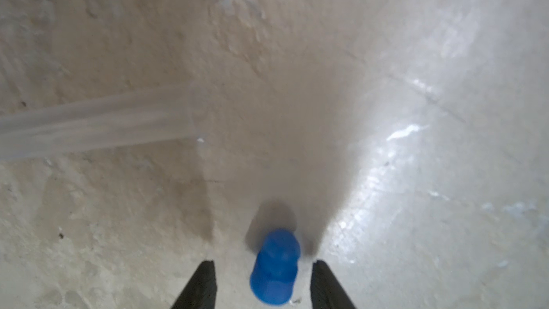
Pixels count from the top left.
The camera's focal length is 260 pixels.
<question>Could a parallel gripper set to 3 cm close around the tiny bright-blue plastic stopper? Yes or no?</question>
<answer>Yes.</answer>
<question>What's the z-distance of the tiny bright-blue plastic stopper from the camera? Measure in cm. A rough figure will do. Number only.</question>
<answer>9</answer>
